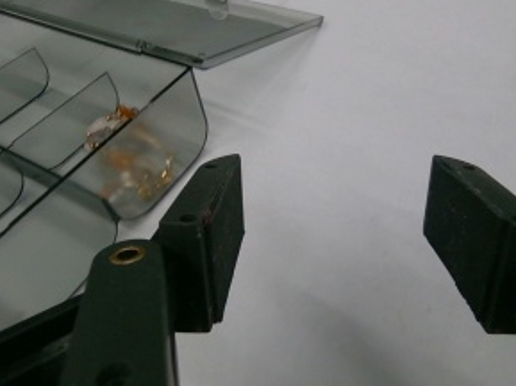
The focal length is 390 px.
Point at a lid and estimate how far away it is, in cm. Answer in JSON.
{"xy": [193, 27], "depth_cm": 26.9}
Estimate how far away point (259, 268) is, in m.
0.149
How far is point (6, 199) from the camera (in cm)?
17.5
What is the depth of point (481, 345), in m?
0.126
